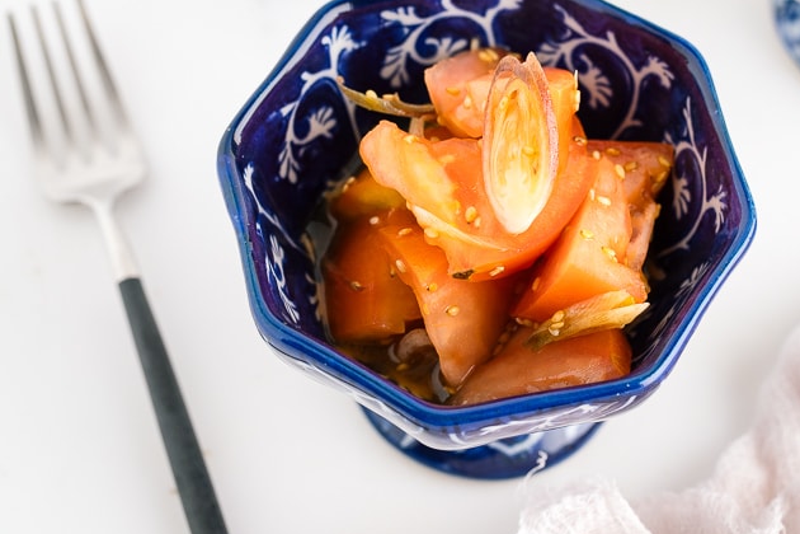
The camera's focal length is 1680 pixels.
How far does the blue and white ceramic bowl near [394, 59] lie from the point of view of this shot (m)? That's 0.377 m.
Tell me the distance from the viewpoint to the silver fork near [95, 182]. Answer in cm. 41.1 cm or so.
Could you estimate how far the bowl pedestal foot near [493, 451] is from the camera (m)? Its depth is about 0.382 m.
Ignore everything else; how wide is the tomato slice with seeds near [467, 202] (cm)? I'd put it at 2.7 cm.
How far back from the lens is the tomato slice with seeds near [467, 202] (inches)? It's about 13.2 in away.
